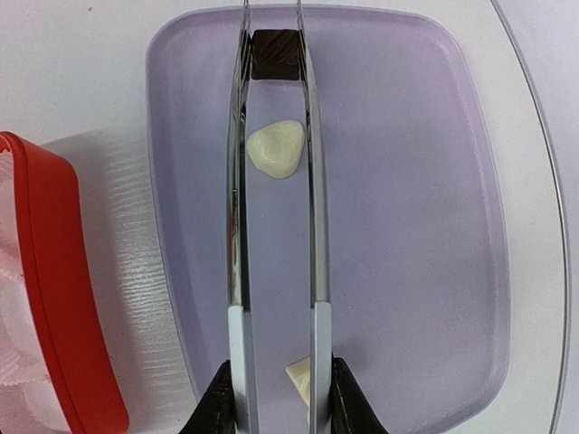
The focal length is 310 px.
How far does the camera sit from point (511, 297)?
0.20 m

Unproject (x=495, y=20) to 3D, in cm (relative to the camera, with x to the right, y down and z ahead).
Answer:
(21.4, -19.9, 21.8)

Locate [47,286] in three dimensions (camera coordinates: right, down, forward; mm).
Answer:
(-102, 30, 106)

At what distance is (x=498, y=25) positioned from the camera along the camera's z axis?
0.716 ft

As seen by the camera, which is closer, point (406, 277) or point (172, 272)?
point (172, 272)

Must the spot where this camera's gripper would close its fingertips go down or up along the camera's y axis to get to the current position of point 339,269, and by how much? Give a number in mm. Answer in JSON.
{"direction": "up", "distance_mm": 22}

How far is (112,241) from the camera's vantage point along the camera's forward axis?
0.508ft

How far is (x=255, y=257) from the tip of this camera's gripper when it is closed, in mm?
80

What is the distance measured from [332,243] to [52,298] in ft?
0.48

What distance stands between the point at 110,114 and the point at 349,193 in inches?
5.86

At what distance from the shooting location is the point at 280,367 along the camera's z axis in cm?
16.4

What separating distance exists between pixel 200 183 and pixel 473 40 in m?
0.26

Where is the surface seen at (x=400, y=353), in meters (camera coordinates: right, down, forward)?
(0.075, 0.087, 0.177)

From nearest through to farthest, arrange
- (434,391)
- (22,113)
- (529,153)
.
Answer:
(22,113)
(434,391)
(529,153)

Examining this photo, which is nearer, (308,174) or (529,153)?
(308,174)

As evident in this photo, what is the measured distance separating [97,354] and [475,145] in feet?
0.91

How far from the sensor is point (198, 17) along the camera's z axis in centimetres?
16.5

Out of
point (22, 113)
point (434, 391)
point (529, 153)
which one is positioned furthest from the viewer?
point (529, 153)

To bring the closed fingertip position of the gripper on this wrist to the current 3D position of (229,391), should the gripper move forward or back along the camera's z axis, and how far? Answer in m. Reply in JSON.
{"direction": "back", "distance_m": 0.017}

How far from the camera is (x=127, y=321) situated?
0.15 metres

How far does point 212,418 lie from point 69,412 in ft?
0.30

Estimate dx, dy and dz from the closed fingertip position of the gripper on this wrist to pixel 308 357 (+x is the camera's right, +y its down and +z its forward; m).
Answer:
(0.015, 0.029, 0.074)

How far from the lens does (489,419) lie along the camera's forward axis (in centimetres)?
19.3

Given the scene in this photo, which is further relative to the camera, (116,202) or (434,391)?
(434,391)

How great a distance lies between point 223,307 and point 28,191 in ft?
0.37

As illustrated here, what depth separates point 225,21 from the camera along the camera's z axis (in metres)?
0.17

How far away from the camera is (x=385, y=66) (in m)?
0.19
